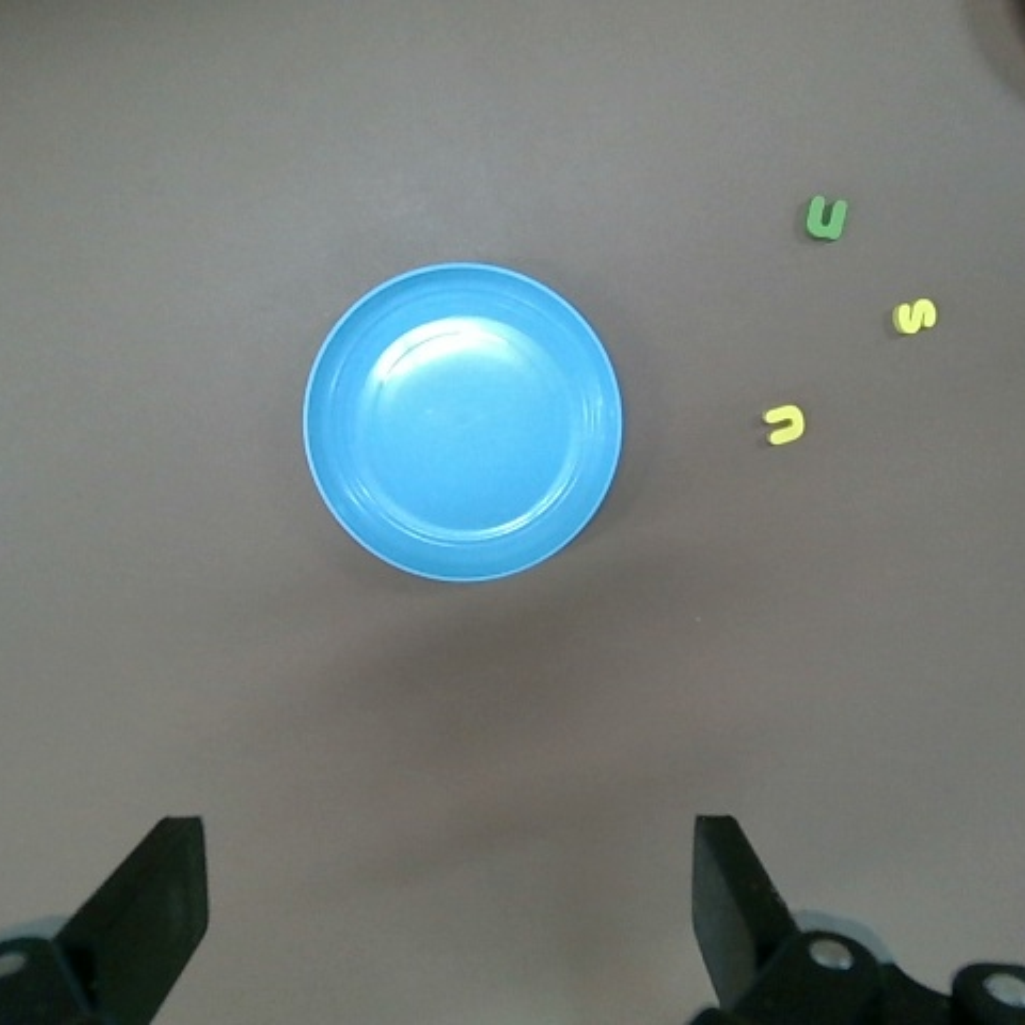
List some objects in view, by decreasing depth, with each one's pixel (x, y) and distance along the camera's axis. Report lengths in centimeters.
yellow letter: [793, 419]; 54.3 cm
yellow letter: [908, 319]; 53.1 cm
blue plate: [462, 421]; 53.0 cm

